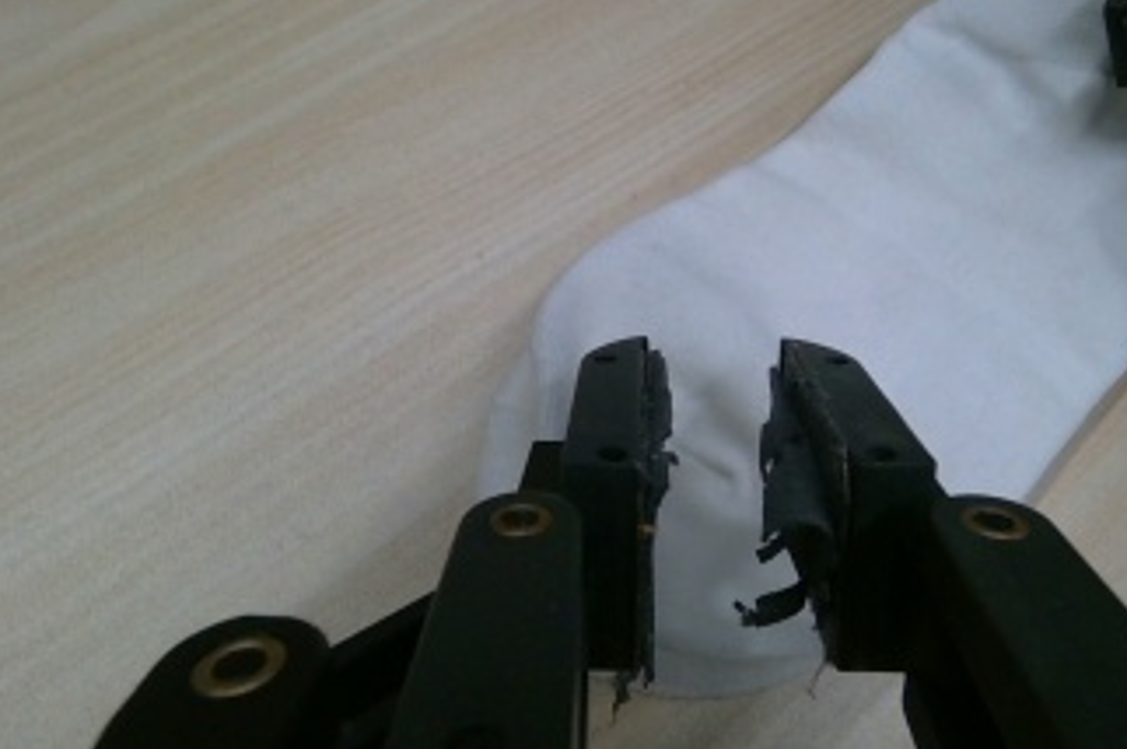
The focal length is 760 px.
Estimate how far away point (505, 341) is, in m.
0.138
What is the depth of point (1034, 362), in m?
0.151
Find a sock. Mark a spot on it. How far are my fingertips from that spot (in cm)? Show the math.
Where the fingertips would meet: pixel (716, 418), depth ≈ 11.4 cm
Sock: pixel (967, 236), depth ≈ 16.2 cm
Ahead = object depth - fingertip depth = 16.2 - 11.4 = 4.8 cm
Right of the fingertips ≈ 5.8 cm
Down from the fingertips ≈ -3.6 cm
Straight-line distance = √(ahead² + right² + down²) = √(4.8² + 5.8² + (-3.6)²) = 8.3 cm
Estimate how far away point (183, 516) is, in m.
0.116
